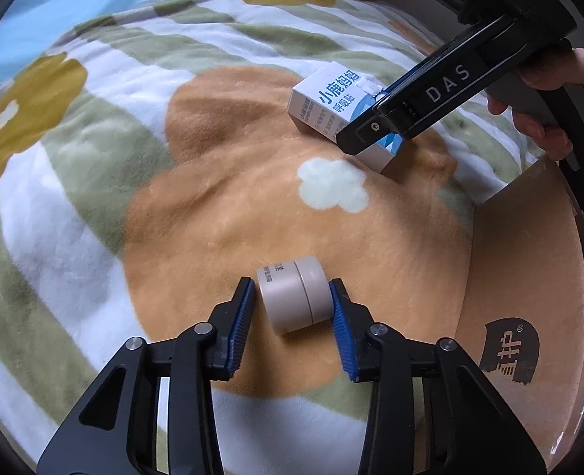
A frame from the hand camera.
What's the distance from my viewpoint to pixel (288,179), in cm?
15.1 cm
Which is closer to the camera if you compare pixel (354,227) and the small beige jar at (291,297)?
The small beige jar at (291,297)
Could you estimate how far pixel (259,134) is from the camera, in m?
0.168 m
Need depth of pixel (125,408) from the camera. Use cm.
4.2 cm
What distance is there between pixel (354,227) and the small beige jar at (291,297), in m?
0.066 m
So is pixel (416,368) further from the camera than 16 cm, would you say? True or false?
False
